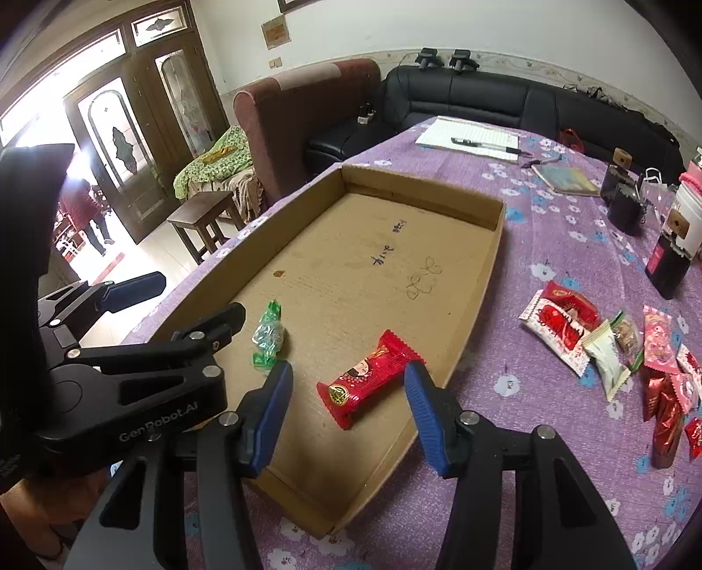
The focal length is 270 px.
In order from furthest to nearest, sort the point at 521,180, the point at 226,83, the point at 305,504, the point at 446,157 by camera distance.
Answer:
the point at 226,83, the point at 446,157, the point at 521,180, the point at 305,504

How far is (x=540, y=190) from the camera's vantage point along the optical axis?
0.294m

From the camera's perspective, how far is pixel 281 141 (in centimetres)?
112.4

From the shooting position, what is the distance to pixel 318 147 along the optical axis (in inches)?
46.84

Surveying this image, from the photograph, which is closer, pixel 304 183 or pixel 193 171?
pixel 304 183

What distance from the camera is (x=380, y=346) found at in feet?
0.570

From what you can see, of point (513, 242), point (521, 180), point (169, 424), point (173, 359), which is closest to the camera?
point (169, 424)

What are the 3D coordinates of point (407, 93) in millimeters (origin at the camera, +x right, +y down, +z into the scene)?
(321, -1122, 1166)

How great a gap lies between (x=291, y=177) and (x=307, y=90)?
485 mm

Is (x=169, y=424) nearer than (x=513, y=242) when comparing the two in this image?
Yes

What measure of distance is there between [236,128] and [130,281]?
2750 millimetres

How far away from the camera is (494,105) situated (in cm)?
93.5

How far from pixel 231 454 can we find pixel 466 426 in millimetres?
72

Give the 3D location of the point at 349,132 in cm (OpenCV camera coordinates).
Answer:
(-0.3, -83.4, 120.7)

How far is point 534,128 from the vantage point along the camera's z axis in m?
0.860

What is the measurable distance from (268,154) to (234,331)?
1242 millimetres

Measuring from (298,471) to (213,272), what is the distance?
0.594 ft

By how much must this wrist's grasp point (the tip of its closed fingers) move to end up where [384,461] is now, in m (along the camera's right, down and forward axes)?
(0.020, 0.062, 0.008)

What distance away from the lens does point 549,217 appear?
253mm

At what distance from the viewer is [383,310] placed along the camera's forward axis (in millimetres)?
209

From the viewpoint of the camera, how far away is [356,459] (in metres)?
0.142

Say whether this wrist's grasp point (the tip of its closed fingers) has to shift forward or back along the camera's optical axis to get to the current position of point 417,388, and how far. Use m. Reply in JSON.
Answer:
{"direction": "back", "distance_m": 0.027}

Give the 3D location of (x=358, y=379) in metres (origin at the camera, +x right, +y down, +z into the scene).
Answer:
(0.005, 0.051, 0.158)

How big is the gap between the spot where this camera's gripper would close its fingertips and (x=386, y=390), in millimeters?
52

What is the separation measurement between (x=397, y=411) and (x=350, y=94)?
5.383 ft

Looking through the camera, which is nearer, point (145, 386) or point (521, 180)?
point (145, 386)

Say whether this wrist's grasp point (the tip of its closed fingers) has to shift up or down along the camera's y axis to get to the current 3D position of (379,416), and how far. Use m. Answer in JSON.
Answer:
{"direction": "down", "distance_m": 0.041}
